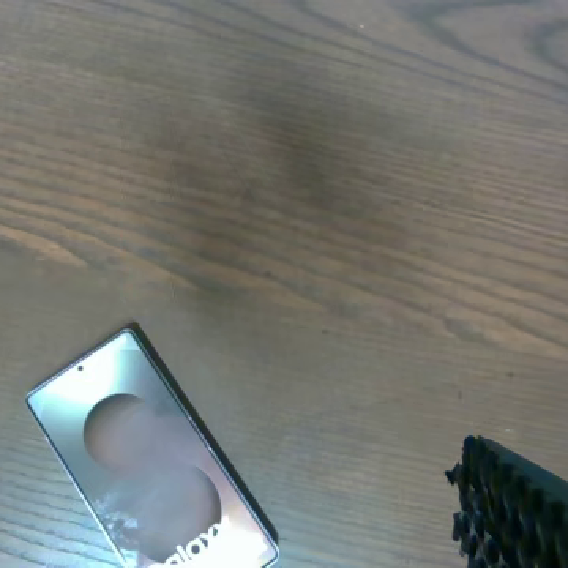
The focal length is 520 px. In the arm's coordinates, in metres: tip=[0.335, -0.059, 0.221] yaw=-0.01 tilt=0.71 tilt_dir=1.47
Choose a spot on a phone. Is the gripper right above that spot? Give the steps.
Phone: pixel (174, 507)
Spot straight below the gripper: (193, 431)
Error right in the image ≈ -0.010 m
Error up in the image ≈ -0.043 m
Image right, in the arm's axes = (cos(yaw), sin(yaw)) = (cos(-0.01), sin(-0.01)) = (1.000, -0.010)
Image up, in the arm's axes = (-sin(yaw), cos(yaw)) = (0.010, 1.000)
Move = error right · image right + error up · image up = -0.010 · (1.000, -0.010) + (-0.043) · (0.010, 1.000) = (-0.010, -0.043) m
Goal = tip + move = (0.335, -0.059) + (-0.010, -0.043) = (0.325, -0.102) m
Distance to move = √((-0.010)² + (-0.043)²) = 0.044 m
Lined up (within 0.02 m)? 0.044 ≥ 0.02, so no
